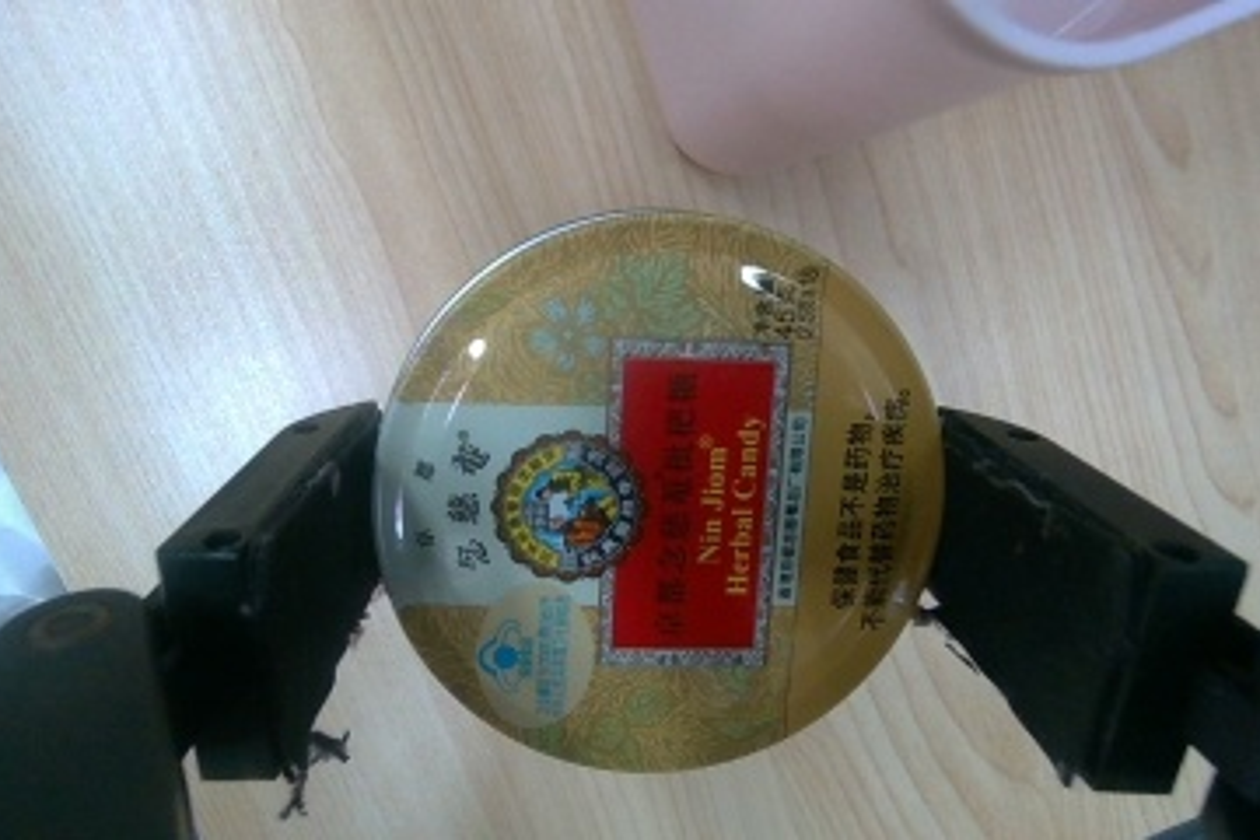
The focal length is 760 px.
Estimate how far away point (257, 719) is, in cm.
6.8
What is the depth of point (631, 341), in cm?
8.0
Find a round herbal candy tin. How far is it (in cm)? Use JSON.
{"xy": [659, 502], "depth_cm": 8.3}
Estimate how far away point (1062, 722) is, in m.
0.07
